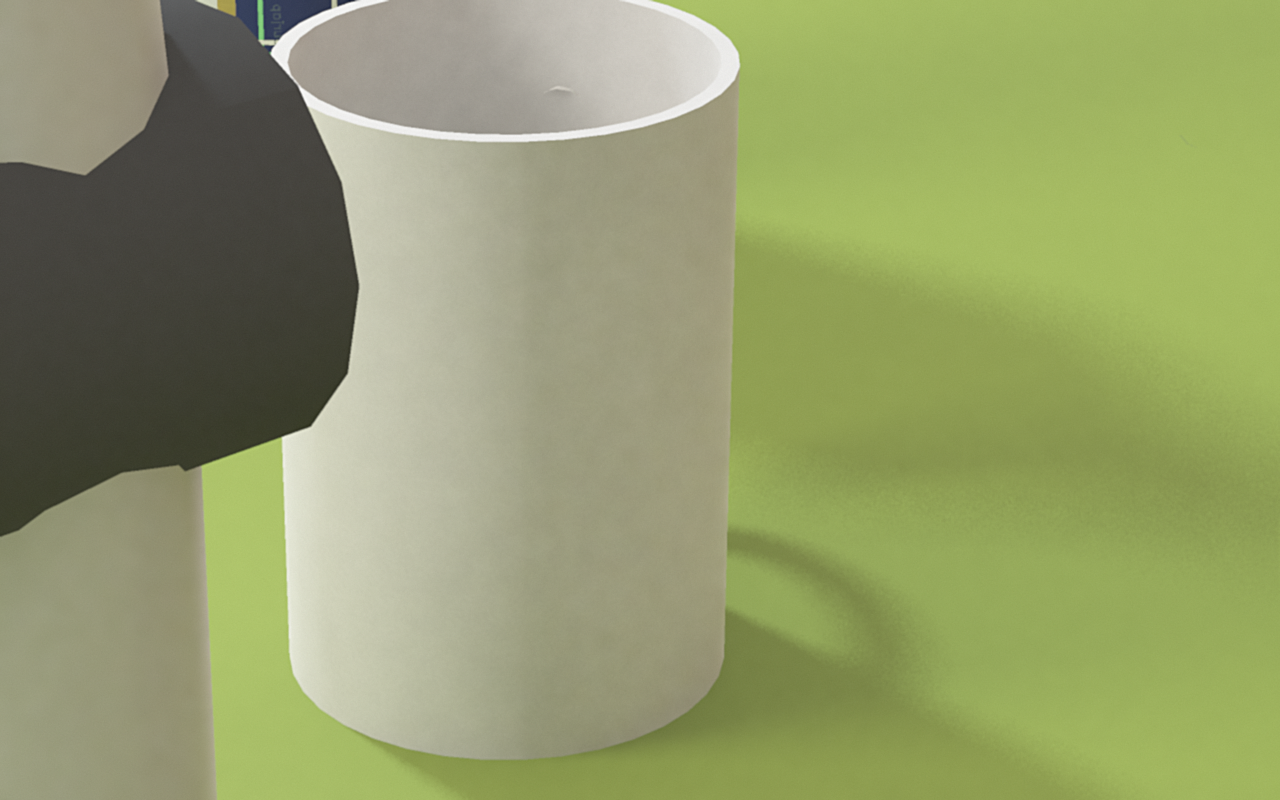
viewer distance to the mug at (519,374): 56 cm
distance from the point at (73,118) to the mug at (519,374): 16 cm
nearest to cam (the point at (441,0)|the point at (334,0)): the point at (441,0)
